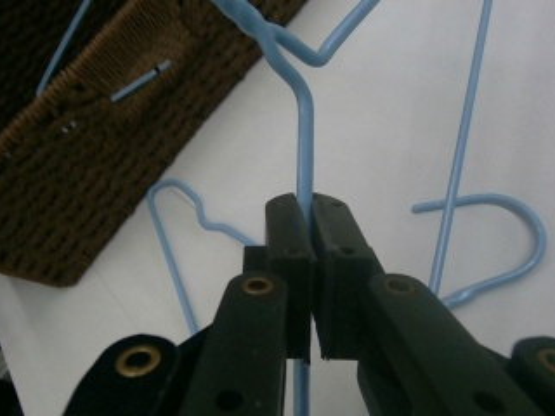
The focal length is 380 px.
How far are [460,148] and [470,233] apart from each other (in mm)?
53

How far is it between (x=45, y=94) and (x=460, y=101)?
255 mm

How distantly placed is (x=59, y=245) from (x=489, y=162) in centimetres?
30.1

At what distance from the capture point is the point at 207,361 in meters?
0.05

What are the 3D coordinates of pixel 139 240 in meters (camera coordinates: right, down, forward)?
(-0.112, 0.026, 0.302)

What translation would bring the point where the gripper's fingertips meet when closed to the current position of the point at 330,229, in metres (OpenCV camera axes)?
(0.006, -0.001, -0.027)

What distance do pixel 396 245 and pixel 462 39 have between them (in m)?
0.15

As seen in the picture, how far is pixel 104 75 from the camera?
247 mm

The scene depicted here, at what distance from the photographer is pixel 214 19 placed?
0.29 metres

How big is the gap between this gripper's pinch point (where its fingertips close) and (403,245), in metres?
0.12

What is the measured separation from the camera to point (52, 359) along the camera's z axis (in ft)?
0.94

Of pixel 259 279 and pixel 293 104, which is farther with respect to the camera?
pixel 293 104

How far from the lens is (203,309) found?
24.9 centimetres

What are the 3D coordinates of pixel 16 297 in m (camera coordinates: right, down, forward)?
(-0.239, 0.082, 0.337)

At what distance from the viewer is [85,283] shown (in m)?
0.31

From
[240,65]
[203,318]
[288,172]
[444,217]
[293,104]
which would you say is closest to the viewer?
[444,217]

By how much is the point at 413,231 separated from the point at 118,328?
0.21 metres

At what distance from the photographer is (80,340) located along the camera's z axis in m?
0.28

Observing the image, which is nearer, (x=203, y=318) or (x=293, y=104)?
(x=203, y=318)

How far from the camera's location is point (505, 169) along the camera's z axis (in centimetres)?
20.5

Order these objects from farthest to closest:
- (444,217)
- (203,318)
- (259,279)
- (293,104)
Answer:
1. (293,104)
2. (203,318)
3. (444,217)
4. (259,279)

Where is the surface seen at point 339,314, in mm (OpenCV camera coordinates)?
(12, 21, 76)

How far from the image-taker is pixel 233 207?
0.28 meters

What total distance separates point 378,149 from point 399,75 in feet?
0.20

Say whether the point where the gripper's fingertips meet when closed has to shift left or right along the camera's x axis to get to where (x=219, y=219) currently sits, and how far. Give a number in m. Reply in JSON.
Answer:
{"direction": "left", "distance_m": 0.049}

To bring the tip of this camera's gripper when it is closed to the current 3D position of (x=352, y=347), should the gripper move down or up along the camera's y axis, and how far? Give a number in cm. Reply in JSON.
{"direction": "down", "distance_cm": 2.2}

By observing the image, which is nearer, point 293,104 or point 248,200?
point 248,200
